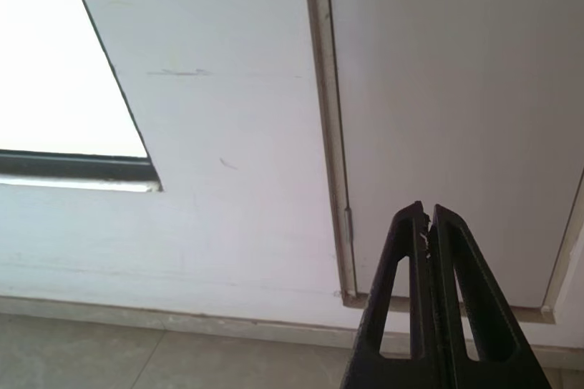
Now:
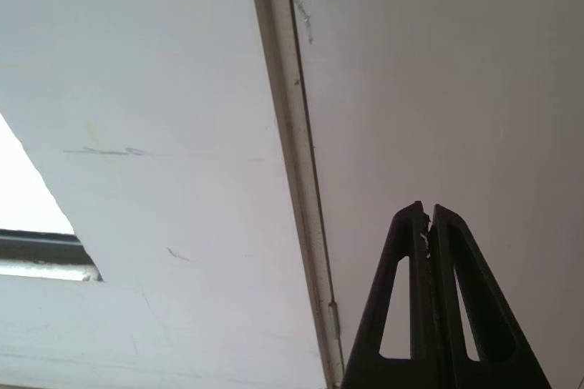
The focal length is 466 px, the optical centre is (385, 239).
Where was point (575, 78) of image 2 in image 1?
[528, 9]
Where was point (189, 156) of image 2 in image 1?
[243, 76]
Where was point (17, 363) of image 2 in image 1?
[79, 278]
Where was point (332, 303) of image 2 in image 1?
[347, 208]
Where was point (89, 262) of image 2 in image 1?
[152, 176]
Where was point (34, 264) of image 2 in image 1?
[106, 180]
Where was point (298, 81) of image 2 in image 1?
[327, 15]
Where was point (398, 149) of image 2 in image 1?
[401, 69]
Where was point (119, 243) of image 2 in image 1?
[181, 155]
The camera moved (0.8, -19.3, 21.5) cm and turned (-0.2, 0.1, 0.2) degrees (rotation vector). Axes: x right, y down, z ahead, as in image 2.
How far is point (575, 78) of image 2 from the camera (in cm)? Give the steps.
Same point in image 1: (528, 9)
Lens distortion: small
With the camera's turn undone = (528, 9) rotated by (0.2, -0.1, -0.2) degrees = (527, 7)
Parallax in y = 7 − 78 = -71 px
Pixels from centre = 7 − 239 = -232 px
Depth = (focal length × move down − pixels from centre × move ahead) / parallax = (466 × (-19.3) − (-232) × 21.5) / (-71) = (-8993.8 − (-4988)) / (-71) = -4005.8 / (-71) = 56.4 cm
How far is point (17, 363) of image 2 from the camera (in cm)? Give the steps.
Same point in image 1: (79, 278)
Lens distortion: small
With the camera's turn undone = (79, 278) rotated by (0.2, -0.1, -0.2) degrees = (78, 277)
Parallax in y = 277 − 363 = -86 px
Pixels from centre = 277 − 239 = 38 px
Depth = (focal length × move down − pixels from centre × move ahead) / parallax = (466 × (-19.3) − 38 × 21.5) / (-86) = (-8993.8 − 817) / (-86) = -9810.8 / (-86) = 114.1 cm
